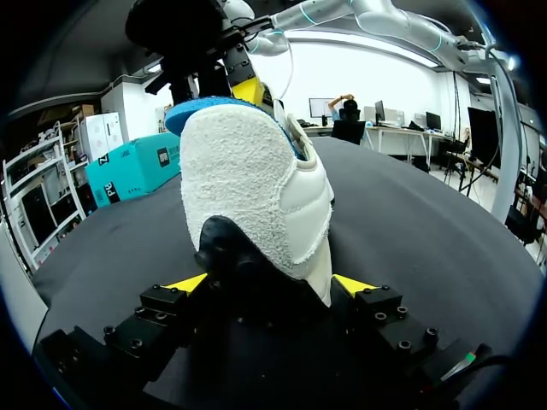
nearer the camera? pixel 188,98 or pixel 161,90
pixel 188,98
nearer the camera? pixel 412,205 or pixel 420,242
pixel 420,242
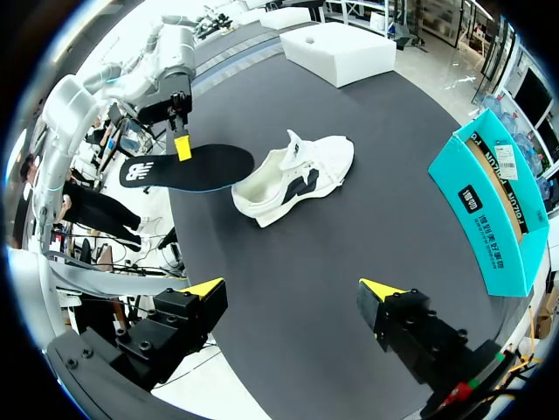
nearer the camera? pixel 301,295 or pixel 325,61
pixel 301,295
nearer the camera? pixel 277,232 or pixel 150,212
pixel 277,232
